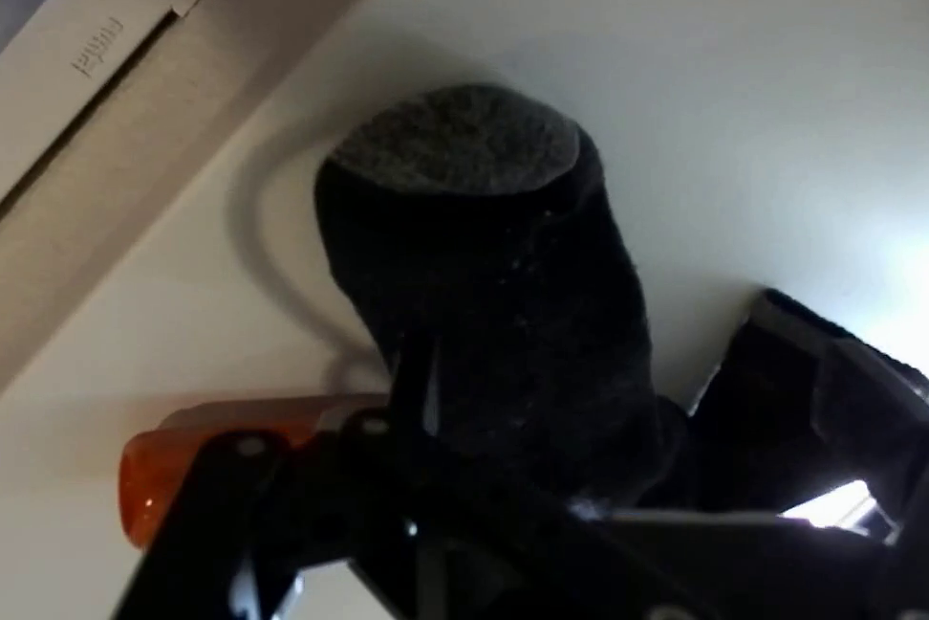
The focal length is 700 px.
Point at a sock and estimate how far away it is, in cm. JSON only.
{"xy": [476, 250], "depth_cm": 17.3}
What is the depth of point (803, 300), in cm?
32.1
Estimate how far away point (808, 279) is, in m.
0.314
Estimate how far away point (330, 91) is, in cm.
16.7
